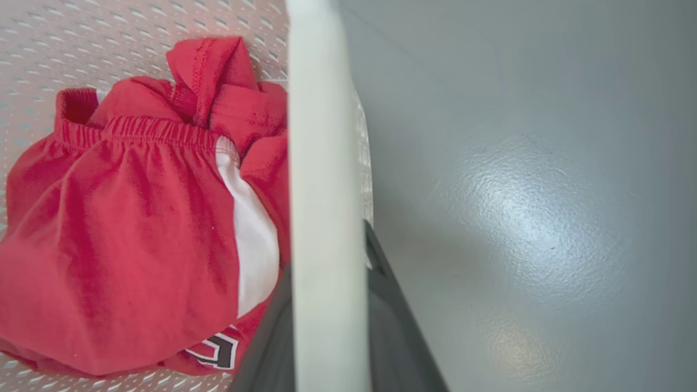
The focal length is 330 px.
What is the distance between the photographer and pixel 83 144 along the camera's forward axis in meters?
0.176

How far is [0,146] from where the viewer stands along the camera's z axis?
188 mm

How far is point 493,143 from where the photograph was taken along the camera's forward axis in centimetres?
19.6

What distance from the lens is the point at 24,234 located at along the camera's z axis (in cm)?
15.2

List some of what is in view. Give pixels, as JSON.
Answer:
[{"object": "handle", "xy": [325, 162]}]

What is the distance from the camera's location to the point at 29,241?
15.0cm

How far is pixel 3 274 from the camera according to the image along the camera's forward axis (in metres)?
0.149

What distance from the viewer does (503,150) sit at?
0.641ft

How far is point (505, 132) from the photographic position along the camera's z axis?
19.5 cm
